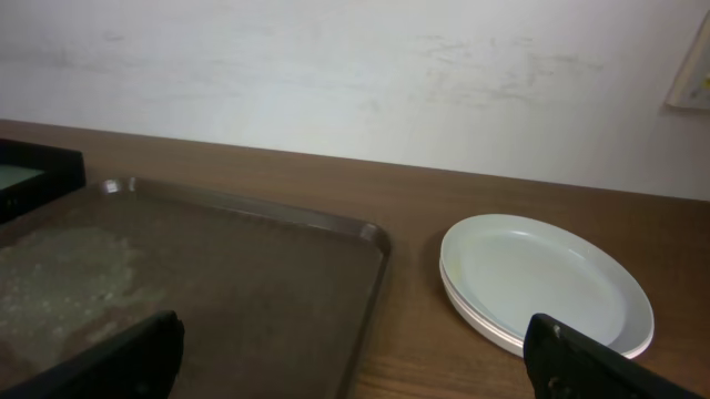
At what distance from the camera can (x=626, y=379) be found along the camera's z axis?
6.1 centimetres

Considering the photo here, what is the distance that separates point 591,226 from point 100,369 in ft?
1.81

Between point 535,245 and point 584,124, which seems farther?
point 584,124

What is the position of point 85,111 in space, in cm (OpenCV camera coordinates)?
(-51.2, -16.7, 68.6)

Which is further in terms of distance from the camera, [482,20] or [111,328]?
[482,20]

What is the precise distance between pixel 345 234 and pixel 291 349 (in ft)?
0.55

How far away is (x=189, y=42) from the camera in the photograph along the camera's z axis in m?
0.59

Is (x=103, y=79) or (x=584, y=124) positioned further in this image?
(x=103, y=79)

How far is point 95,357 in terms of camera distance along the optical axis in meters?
0.07

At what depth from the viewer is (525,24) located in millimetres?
493

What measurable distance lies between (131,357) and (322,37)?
1.805 feet

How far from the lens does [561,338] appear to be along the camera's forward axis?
79 millimetres

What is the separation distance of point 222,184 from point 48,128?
0.46m

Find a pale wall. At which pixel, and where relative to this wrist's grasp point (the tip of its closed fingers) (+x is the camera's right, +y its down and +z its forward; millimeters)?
(355, 78), offset (6, -225, 473)

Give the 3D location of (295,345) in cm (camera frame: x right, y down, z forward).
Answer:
(-4.5, 11.8, 28.8)

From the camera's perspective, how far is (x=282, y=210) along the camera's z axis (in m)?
0.45

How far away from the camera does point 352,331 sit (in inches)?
11.89

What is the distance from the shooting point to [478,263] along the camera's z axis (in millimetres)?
380
